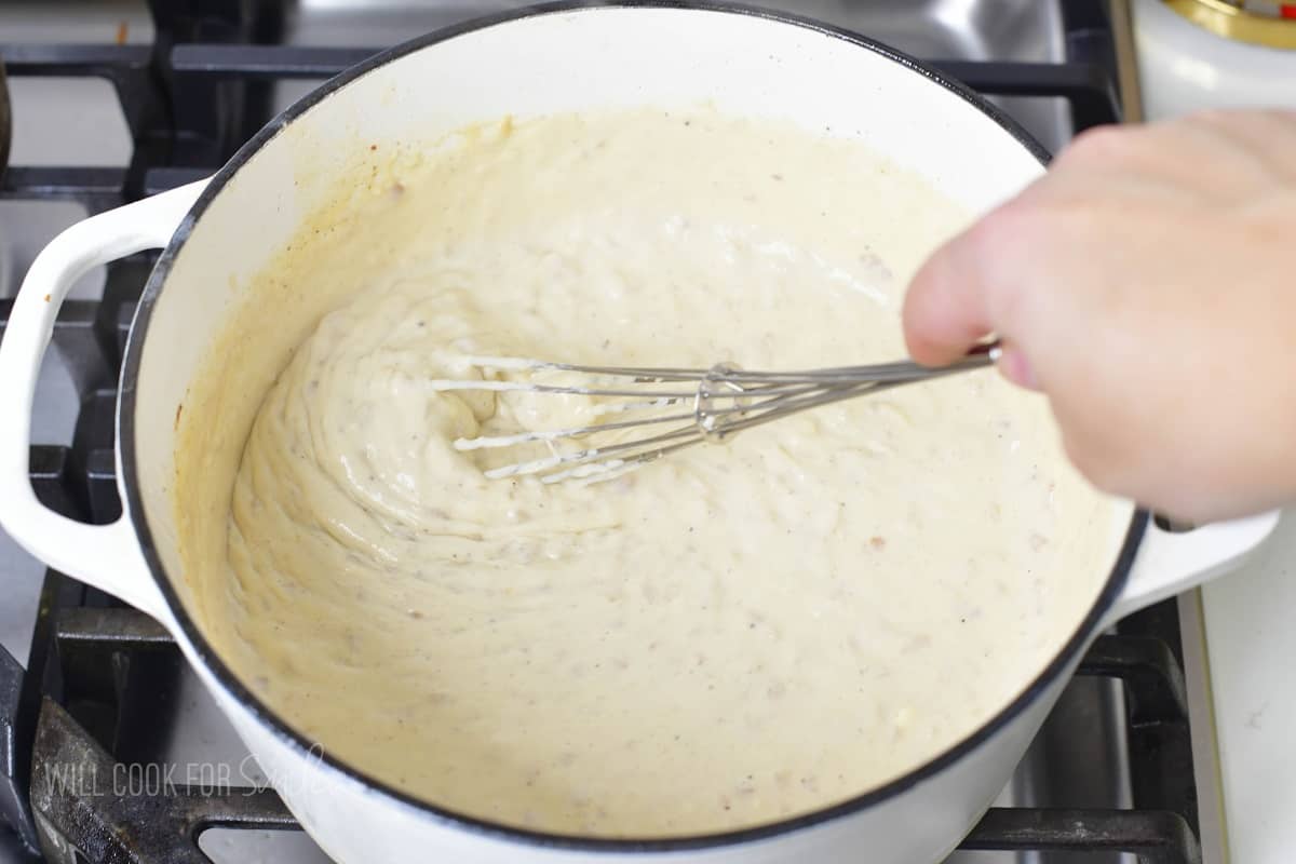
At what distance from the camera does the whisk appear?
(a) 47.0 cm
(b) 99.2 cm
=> (a)
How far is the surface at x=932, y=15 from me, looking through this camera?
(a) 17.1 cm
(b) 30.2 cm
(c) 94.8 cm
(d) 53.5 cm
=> (d)
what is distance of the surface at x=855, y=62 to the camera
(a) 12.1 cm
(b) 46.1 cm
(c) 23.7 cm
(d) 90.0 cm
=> (b)
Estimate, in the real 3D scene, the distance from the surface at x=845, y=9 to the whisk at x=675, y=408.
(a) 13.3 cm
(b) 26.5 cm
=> (a)
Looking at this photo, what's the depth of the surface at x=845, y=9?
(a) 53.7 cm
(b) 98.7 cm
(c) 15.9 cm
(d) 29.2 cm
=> (a)
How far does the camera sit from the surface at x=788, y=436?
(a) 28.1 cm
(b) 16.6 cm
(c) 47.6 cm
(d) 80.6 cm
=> (c)
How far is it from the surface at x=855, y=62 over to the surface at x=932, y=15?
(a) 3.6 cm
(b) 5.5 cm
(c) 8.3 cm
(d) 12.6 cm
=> (c)
